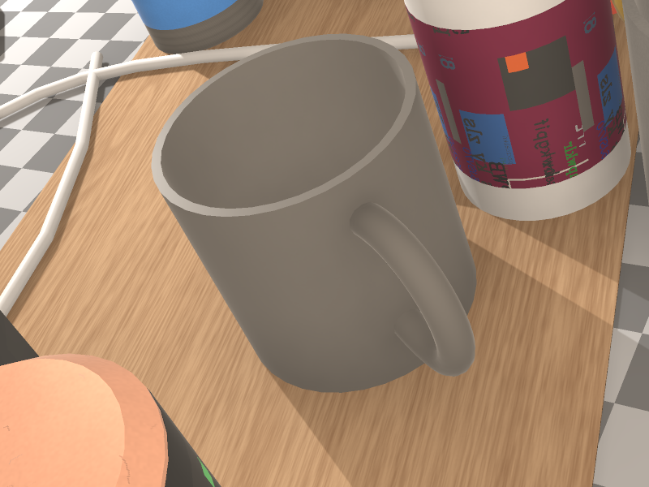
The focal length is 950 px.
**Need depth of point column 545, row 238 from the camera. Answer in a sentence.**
Point column 545, row 238 sits 0.312 m from the camera.

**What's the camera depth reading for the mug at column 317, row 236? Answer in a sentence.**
From the look of it, the mug at column 317, row 236 is 0.249 m from the camera.

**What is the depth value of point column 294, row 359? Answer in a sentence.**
Relative to the camera, point column 294, row 359 sits at a depth of 0.288 m.

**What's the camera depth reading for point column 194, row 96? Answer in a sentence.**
Along the camera's viewing axis, point column 194, row 96 is 0.294 m out.

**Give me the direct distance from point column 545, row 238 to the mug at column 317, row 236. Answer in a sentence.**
Going straight from point column 545, row 238 to the mug at column 317, row 236 covers 0.098 m.

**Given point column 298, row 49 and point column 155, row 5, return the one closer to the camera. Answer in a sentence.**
For point column 298, row 49 versus point column 155, row 5, closer to the camera is point column 298, row 49.

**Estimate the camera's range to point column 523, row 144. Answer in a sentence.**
Point column 523, row 144 is at a depth of 0.296 m.

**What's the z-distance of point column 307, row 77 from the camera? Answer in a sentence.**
The distance between the lens and point column 307, row 77 is 0.305 m.

